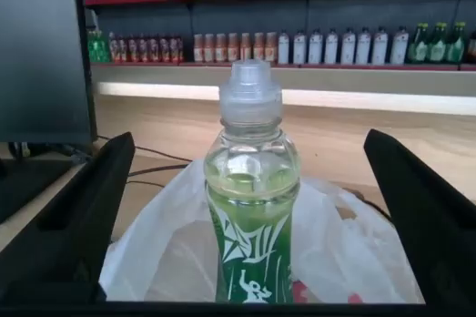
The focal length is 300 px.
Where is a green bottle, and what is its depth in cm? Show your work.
Pixel: (456, 42)
Endpoints: (453, 63), (458, 21)
Size in the image = √((458 - 453)² + (63 - 21)²) = 42 px
True size ≈ 19.0 cm
Distance = focal length × true size / size in the image = 300 × 19.0 / 42 = 135.7 cm
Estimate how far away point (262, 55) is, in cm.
162.4
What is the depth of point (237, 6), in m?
1.679
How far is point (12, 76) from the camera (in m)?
0.402
